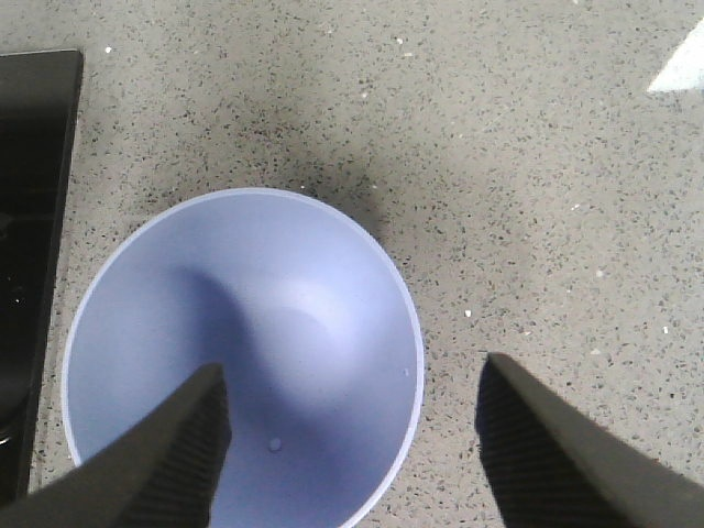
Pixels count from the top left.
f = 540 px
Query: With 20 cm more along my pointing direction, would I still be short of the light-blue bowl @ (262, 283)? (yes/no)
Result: no
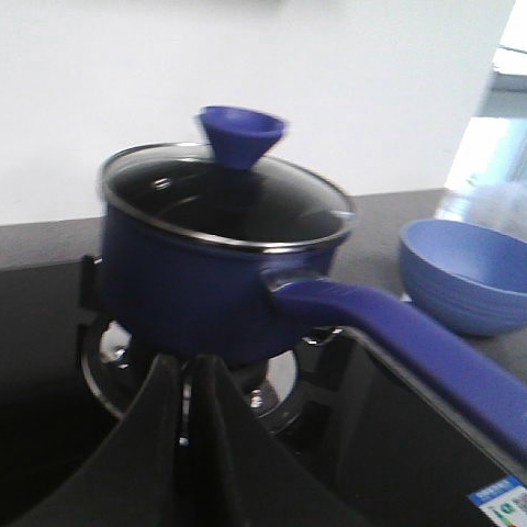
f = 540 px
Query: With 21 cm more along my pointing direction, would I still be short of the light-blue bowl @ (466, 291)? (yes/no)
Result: yes
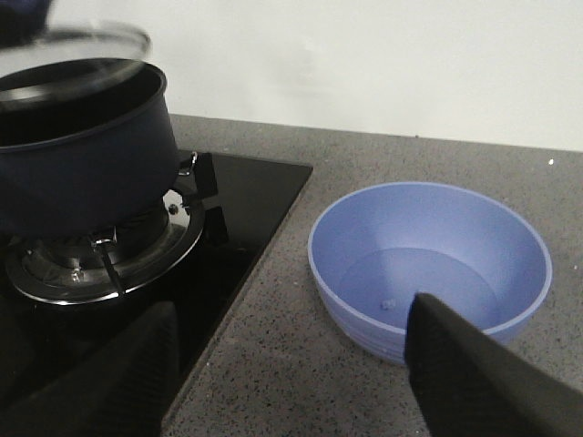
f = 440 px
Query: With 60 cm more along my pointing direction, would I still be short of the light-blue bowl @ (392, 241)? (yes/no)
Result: no
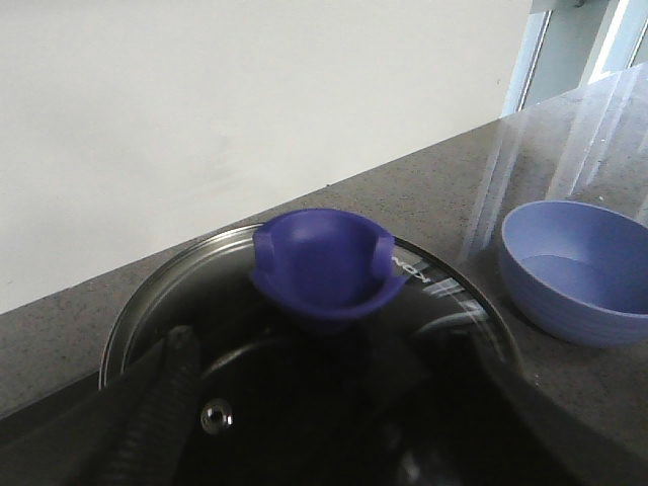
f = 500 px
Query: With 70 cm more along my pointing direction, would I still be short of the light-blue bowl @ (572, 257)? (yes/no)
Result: no
